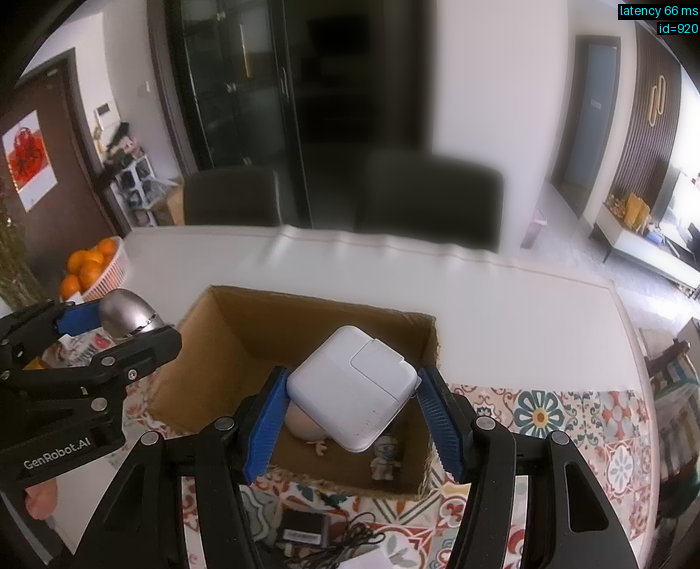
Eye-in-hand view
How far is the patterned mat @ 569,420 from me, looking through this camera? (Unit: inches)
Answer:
10.6 in.
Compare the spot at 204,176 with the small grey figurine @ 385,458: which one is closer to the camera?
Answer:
The small grey figurine @ 385,458.
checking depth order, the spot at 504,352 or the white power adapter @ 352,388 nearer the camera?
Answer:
The white power adapter @ 352,388.
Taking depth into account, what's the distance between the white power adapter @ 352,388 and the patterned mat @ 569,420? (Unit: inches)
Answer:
15.1 in.
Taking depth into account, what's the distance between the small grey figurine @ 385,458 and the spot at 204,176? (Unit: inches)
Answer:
31.0 in.
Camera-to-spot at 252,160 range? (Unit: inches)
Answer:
57.6 in.
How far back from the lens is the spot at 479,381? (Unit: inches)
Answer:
13.1 in.
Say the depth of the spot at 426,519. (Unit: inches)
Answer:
8.8 in.
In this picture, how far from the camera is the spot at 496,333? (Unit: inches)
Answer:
15.0 in.
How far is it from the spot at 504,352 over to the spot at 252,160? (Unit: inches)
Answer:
67.5 in.
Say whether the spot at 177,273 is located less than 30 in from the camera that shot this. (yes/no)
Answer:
Yes.
